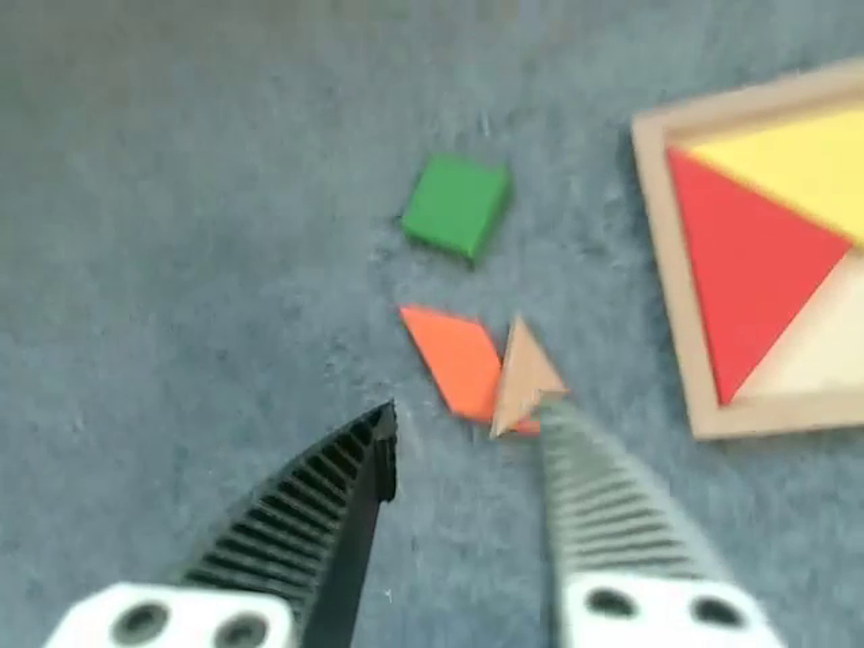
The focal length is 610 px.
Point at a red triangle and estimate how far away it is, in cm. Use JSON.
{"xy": [760, 259], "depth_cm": 20.2}
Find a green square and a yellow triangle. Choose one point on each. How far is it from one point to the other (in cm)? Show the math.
Green square: at (461, 196), depth ≈ 24.5 cm
Yellow triangle: at (805, 162), depth ≈ 20.2 cm
Difference in the image plane ≈ 11.2 cm
Depth difference = 24.5 - 20.2 = 4.3 cm
Straight-line distance = √(difference in the image plane² + depth difference²) = √(11.2² + 4.3²) = 12.0 cm
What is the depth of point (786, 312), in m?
0.197
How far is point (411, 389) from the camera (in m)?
0.248
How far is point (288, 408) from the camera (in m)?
0.267
